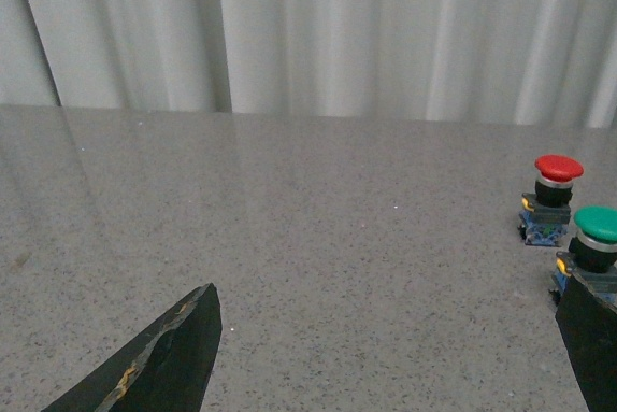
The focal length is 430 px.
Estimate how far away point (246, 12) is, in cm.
62.5
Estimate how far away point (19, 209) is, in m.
0.429
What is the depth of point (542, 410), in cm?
24.2
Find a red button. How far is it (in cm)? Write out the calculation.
Location: (560, 168)
Edge pixels: (537, 167), (583, 167)
Size in the image = 583 - 537 = 46 px
Actual size ≈ 3.6 cm
Distance from the camera = focal length · actual size / size in the image = 430 · 3.6 / 46 = 33.7 cm
